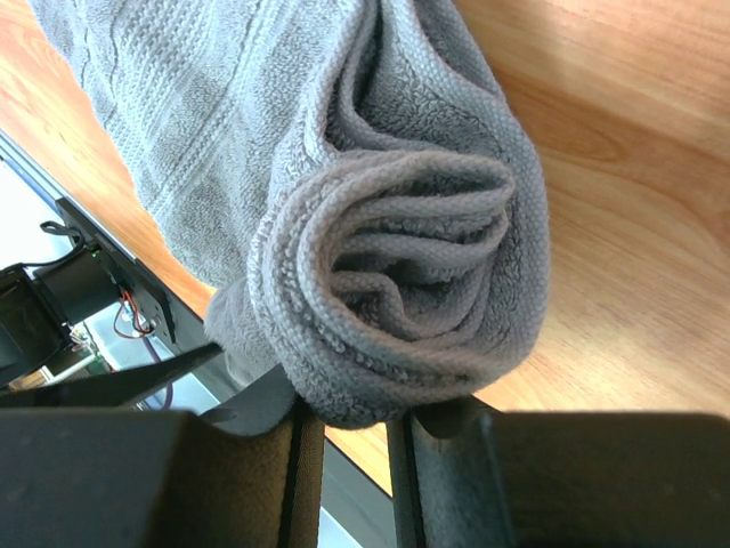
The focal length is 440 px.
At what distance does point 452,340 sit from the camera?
3.81 inches

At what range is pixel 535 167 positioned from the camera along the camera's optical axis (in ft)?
0.334

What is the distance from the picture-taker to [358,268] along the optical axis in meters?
0.099

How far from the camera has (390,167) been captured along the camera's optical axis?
0.092 metres

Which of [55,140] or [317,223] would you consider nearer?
[317,223]

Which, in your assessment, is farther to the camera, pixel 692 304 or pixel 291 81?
pixel 291 81

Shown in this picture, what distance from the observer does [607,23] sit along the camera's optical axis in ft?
0.293

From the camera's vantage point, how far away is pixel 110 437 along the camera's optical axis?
0.108 feet

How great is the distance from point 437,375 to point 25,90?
0.457m

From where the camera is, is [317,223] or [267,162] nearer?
[317,223]

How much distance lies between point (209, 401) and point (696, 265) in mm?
468

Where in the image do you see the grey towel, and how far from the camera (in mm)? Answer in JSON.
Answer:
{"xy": [388, 228], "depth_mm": 95}

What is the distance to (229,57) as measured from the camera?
144 mm

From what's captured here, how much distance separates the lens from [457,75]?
100 millimetres

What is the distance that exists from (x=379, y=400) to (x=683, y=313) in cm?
8.2

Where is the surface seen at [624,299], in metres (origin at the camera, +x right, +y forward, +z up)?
(0.070, 0.117, -0.007)

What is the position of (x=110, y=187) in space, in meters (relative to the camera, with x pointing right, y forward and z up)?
(-0.204, 0.358, 0.069)

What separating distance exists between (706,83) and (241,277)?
160mm
